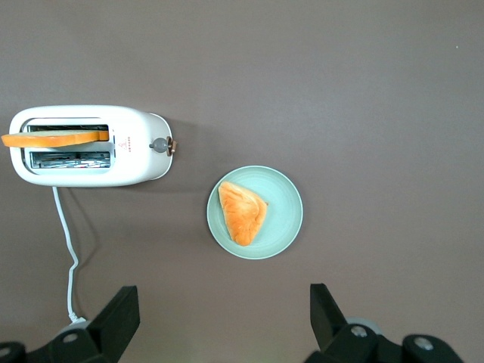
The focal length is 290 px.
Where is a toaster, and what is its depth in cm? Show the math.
Position in the image: (137, 154)
Endpoints: (92, 105), (92, 186)
Span in pixels = 186 - 105 = 81 px
Real span ≈ 12.8 cm
Depth = focal length × real span / span in pixels = 290 × 12.8 / 81 = 45.8 cm
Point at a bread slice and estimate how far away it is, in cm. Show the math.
Position in the image: (244, 208)
Endpoints: (221, 206), (261, 226)
Span in pixels = √((261 - 221)² + (226 - 206)²) = 45 px
Real span ≈ 9.3 cm
Depth = focal length × real span / span in pixels = 290 × 9.3 / 45 = 59.9 cm
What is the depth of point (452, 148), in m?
0.618
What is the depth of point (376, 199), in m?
0.631
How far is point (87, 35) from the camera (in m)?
0.591
